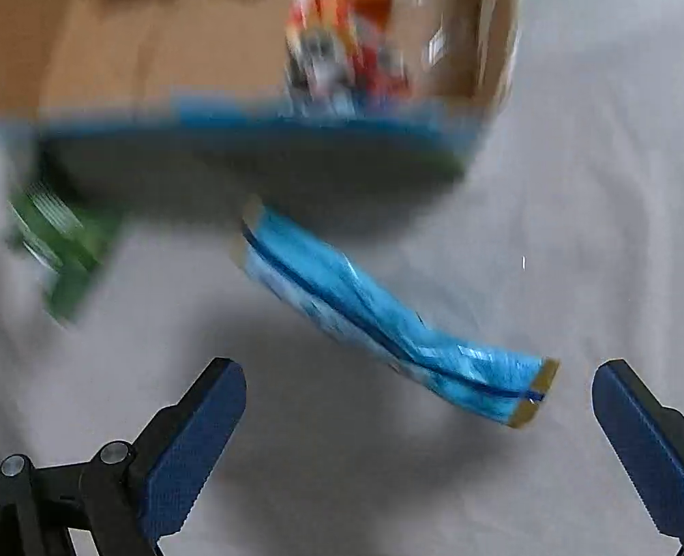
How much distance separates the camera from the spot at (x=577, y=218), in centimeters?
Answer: 18.3 cm
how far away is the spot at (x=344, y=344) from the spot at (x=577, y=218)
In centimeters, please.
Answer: 13.5 cm
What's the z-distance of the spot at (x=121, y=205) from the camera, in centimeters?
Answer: 23.7 cm
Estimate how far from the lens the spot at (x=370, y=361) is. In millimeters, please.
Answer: 211 mm
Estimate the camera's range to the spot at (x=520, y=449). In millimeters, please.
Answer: 198 mm
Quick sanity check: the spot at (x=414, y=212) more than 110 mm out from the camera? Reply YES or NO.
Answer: YES
